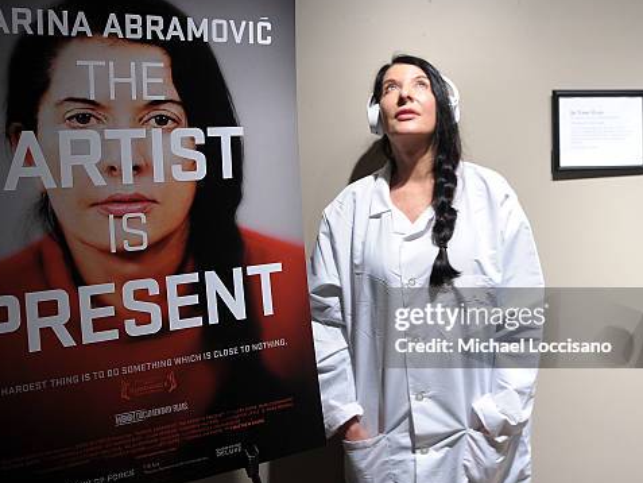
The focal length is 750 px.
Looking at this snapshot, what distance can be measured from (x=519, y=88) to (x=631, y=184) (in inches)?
17.3

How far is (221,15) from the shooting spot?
1.53 m

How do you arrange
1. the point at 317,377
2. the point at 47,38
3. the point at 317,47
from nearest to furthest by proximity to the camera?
1. the point at 47,38
2. the point at 317,377
3. the point at 317,47

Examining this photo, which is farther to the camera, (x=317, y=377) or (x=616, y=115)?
(x=616, y=115)

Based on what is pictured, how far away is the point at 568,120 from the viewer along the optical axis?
7.09 ft

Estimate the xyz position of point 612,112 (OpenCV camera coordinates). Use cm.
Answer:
(84, -37, 218)

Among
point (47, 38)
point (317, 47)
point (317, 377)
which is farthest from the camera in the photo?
point (317, 47)

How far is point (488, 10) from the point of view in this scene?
213 centimetres

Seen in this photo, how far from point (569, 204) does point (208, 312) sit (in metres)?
1.20

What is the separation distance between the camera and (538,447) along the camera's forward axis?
224 cm

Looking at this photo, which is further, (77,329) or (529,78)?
(529,78)

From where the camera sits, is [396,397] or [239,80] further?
[396,397]

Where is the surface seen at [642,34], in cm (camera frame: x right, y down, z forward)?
(93, -60, 219)

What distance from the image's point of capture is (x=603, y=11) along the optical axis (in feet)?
7.10

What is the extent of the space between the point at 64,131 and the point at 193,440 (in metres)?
0.65

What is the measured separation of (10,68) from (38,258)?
345 mm

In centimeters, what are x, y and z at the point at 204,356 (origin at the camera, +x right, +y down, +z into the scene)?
(-24, 23, 152)

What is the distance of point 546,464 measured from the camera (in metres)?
2.25

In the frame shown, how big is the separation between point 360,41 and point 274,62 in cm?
56

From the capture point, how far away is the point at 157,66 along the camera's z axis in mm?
1464

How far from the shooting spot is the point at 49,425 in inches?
53.7

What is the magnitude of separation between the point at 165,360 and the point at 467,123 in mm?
1141

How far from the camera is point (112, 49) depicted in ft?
4.66
